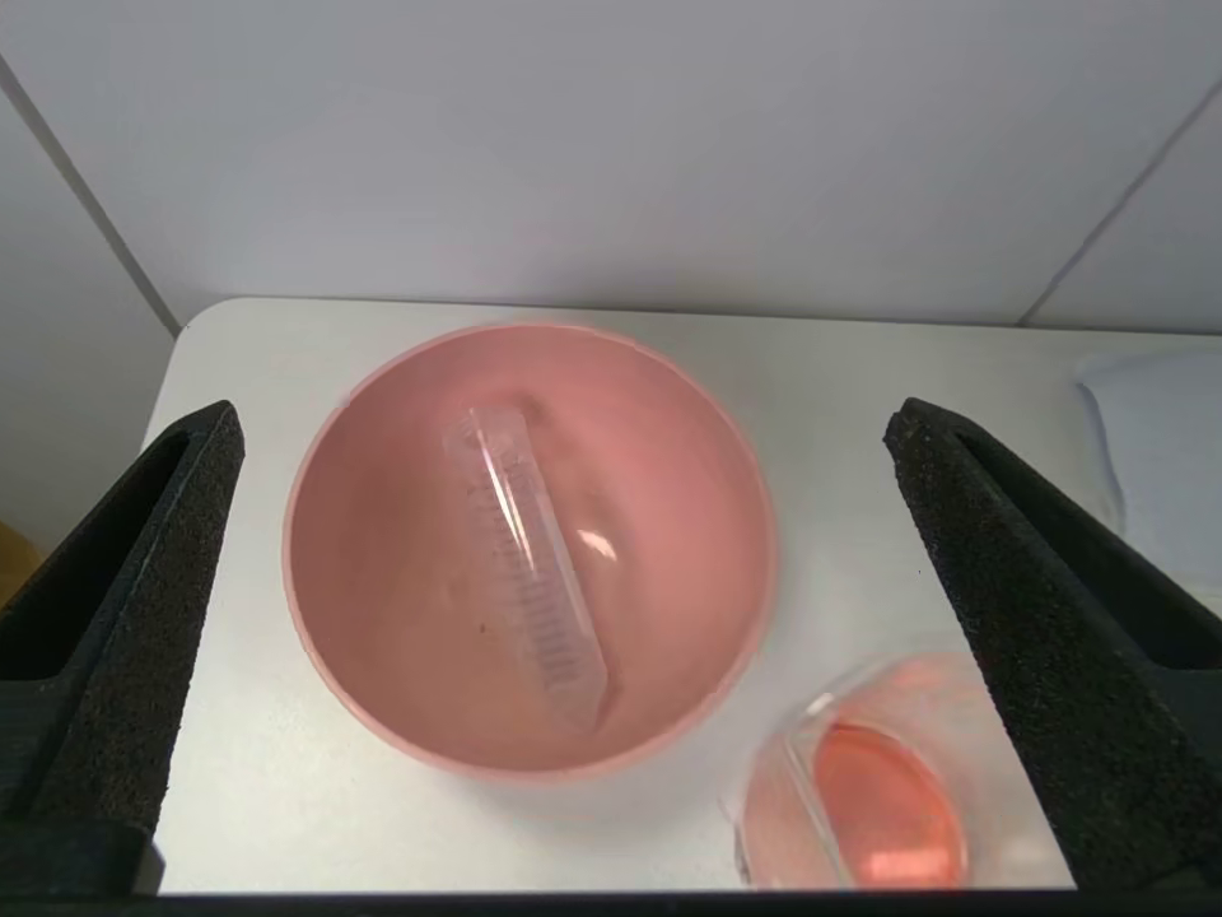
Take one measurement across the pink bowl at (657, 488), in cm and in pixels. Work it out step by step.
Real span ≈ 14.9 cm
Opposite edges: (284, 552), (775, 552)
Span in the image = 775 - 284 = 491 px
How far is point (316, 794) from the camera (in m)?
0.295
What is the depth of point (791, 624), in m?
0.310
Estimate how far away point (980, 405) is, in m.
0.347
